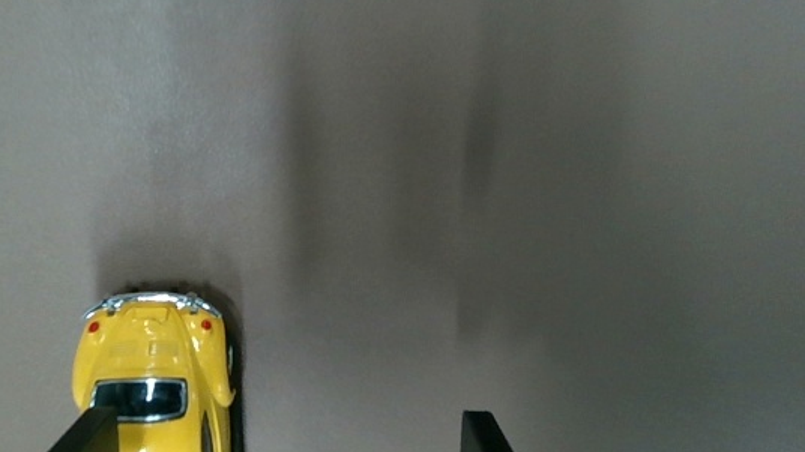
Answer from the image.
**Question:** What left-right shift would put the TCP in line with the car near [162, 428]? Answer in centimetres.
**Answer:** left: 3.4 centimeters

